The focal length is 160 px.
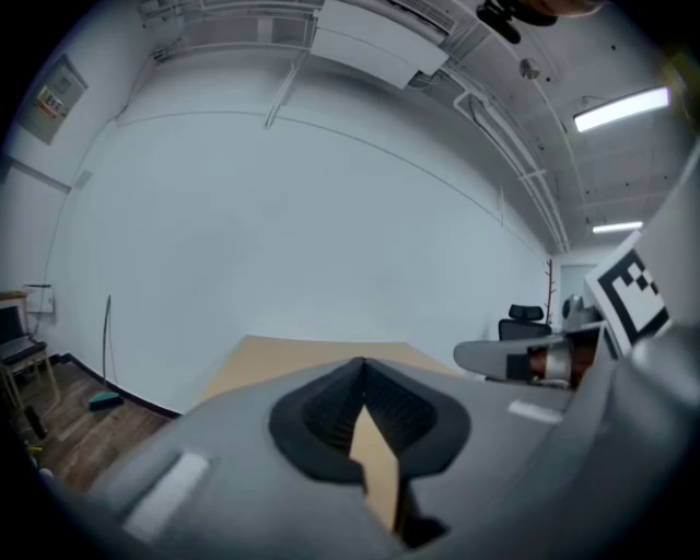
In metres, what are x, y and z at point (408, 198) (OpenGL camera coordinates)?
(0.387, 0.570, -1.075)

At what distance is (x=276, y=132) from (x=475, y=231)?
1795 millimetres

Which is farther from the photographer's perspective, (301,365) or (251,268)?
(251,268)

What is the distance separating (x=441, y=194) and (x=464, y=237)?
1.412 ft

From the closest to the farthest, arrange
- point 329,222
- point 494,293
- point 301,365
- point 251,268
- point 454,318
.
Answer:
point 301,365 → point 251,268 → point 329,222 → point 454,318 → point 494,293

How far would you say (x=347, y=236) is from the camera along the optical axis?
92.2cm

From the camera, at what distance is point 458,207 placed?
4.155 ft

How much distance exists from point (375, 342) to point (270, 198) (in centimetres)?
102.3

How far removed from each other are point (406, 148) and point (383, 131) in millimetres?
224

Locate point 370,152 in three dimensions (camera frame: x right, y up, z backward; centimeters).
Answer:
(11.3, 87.9, -98.3)

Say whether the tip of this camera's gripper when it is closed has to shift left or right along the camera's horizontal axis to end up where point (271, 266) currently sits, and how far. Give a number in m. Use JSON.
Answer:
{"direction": "left", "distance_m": 0.424}

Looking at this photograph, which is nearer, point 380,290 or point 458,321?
point 380,290

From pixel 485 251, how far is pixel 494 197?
844mm

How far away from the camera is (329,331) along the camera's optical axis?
883 millimetres

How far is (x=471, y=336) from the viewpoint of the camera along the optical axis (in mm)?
1324

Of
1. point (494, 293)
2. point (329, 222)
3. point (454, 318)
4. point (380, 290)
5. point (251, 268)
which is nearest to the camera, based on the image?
point (251, 268)

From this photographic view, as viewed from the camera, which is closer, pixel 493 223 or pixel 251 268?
pixel 251 268

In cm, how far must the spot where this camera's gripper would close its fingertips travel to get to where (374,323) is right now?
89.9

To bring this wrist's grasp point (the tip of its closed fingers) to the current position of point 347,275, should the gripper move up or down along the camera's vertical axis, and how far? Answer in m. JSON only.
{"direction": "up", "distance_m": 0.074}

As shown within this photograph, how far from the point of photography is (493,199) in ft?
5.008

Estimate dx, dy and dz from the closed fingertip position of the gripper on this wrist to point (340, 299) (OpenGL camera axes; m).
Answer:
(-0.081, -0.060, -0.797)

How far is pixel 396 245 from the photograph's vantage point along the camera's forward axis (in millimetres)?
1031

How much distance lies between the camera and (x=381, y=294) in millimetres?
990

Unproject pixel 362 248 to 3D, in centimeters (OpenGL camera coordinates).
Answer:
(5.1, 17.5, -95.2)

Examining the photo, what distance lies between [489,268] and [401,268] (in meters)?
1.152

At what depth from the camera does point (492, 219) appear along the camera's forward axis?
1.487 m

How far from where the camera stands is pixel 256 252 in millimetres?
760
